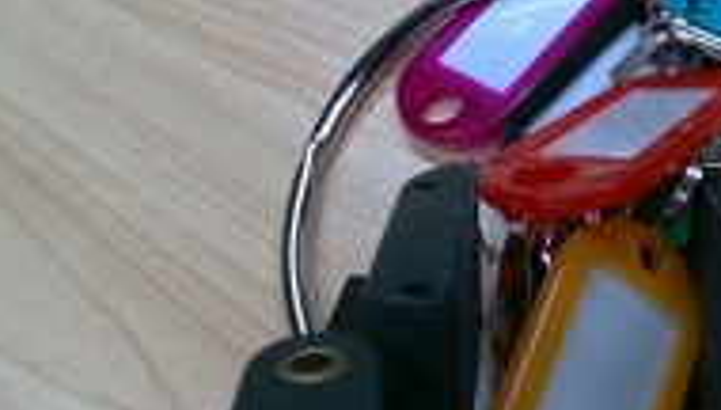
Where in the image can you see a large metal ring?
[320,184]

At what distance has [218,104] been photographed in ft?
0.461

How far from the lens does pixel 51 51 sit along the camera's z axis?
0.154 meters

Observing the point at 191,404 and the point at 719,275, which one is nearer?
the point at 719,275

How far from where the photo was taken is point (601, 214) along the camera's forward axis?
0.291 ft

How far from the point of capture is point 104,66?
5.89 inches

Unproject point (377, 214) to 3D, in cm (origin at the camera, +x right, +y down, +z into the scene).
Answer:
(0.3, 0.1, 12.5)

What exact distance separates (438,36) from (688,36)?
4.0 cm

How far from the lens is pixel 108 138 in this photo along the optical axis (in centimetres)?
14.2

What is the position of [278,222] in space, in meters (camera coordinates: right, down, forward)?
(-0.012, 0.003, 0.128)

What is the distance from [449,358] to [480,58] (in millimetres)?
68

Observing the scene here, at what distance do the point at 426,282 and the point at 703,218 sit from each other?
0.034 metres

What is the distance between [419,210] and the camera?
0.290 feet

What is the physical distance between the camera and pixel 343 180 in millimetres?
129

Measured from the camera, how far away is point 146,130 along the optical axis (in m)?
0.141

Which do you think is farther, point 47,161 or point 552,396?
point 47,161

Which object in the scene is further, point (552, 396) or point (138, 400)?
point (138, 400)

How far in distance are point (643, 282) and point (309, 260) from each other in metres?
0.054
